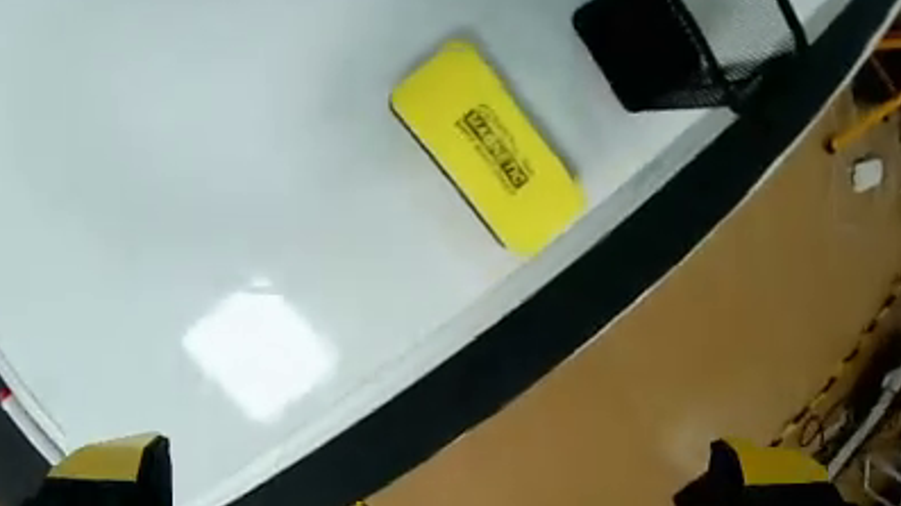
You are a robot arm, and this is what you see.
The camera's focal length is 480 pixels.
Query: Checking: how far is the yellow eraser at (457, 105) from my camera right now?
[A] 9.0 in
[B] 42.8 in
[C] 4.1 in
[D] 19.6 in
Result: [A] 9.0 in
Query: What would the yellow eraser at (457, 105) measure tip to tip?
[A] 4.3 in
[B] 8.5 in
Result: [A] 4.3 in
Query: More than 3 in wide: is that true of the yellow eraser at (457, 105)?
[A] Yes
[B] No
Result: [B] No
